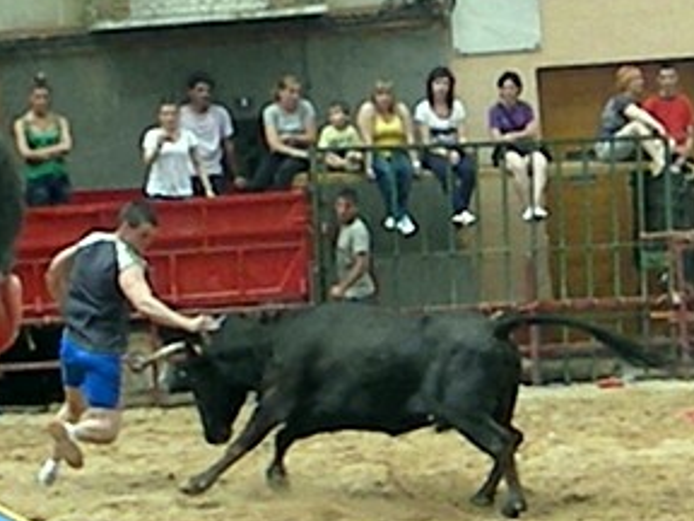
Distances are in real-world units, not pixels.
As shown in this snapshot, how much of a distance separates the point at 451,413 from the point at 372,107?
9741mm

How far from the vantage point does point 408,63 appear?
25576 millimetres

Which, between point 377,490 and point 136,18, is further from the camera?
point 136,18

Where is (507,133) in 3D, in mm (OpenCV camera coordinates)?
(1273, -1005, 23593)

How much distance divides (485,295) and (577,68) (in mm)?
4021

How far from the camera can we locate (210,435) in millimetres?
14519

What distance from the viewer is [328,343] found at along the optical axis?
549 inches

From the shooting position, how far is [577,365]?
2090 centimetres

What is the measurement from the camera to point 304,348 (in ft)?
45.9

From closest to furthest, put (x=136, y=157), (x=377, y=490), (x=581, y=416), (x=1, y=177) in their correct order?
1. (x=1, y=177)
2. (x=377, y=490)
3. (x=581, y=416)
4. (x=136, y=157)

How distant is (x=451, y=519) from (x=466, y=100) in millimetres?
12349

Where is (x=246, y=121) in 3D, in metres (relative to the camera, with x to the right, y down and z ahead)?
(-0.84, -1.16, 24.94)

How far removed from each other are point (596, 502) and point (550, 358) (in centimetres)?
694

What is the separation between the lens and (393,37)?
83.9ft

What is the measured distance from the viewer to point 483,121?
82.9 feet

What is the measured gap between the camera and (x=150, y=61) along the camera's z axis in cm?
2557

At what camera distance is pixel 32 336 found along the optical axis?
68.1 feet

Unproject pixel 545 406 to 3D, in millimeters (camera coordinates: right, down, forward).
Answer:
(1232, 903, 18356)

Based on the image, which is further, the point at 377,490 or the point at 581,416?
the point at 581,416

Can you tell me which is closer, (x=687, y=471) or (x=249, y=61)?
(x=687, y=471)

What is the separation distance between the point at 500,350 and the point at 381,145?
323 inches

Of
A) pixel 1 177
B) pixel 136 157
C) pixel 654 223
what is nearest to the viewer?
pixel 1 177

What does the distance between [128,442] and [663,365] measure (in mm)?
4371
